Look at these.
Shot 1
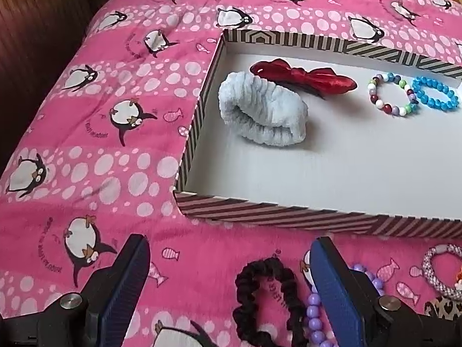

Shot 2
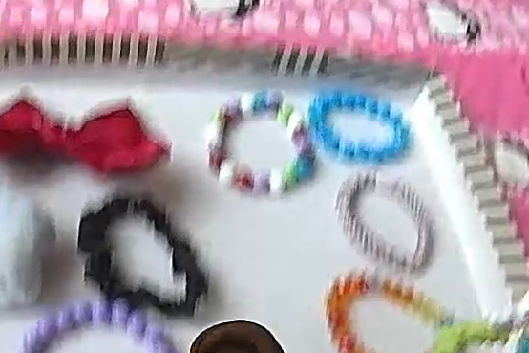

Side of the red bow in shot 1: right.
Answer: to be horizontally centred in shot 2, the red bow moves right.
